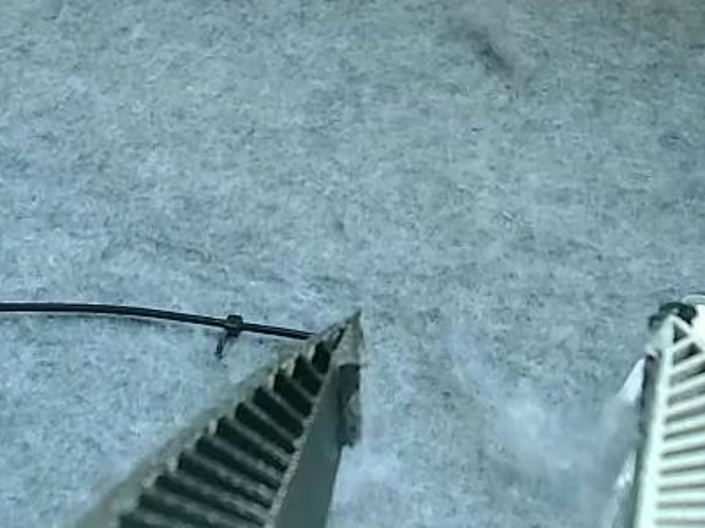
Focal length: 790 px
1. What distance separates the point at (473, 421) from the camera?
It's 210 mm away.
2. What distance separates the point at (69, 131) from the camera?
It's 263 mm away.
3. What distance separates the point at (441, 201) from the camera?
It's 244 mm away.
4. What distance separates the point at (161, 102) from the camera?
It's 267 mm away.
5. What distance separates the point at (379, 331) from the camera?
It's 223 mm away.
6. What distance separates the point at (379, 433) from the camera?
It's 209 mm away.
